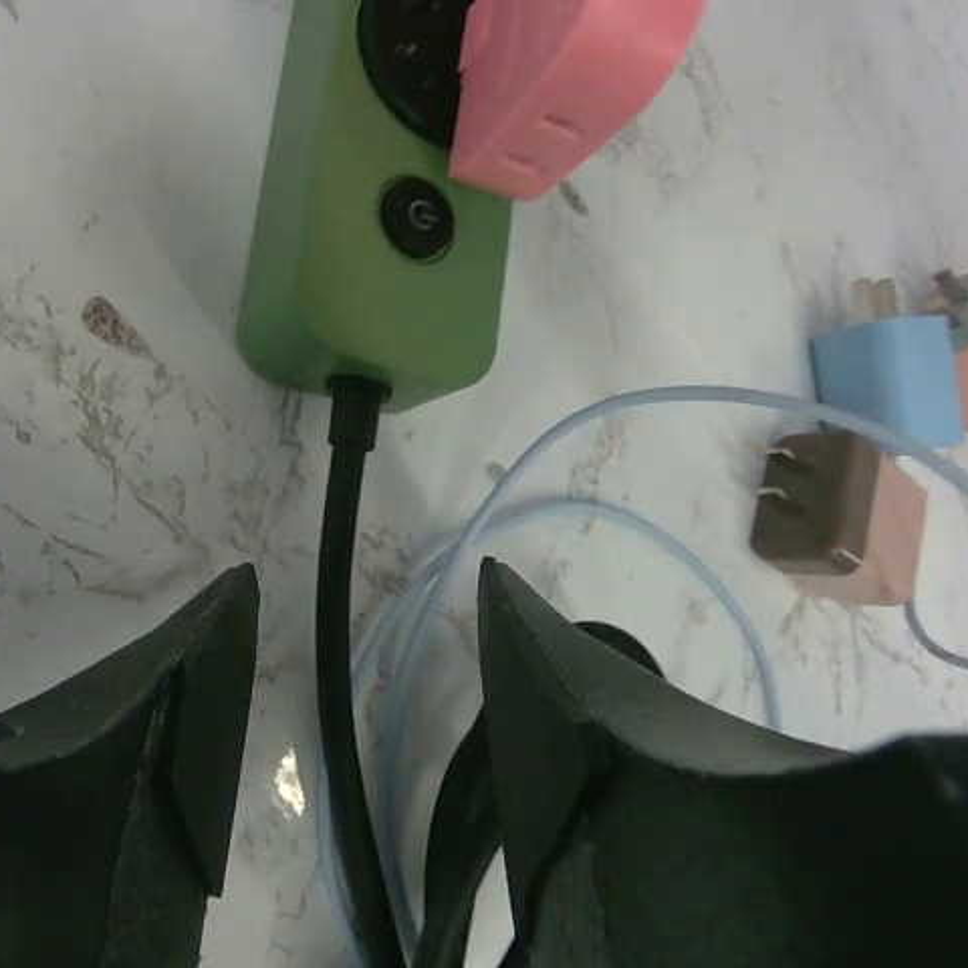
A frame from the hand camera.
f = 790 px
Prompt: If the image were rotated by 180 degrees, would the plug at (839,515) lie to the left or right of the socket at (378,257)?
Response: left

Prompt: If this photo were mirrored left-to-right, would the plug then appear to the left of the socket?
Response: yes

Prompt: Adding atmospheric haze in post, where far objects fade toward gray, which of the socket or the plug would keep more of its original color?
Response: the socket

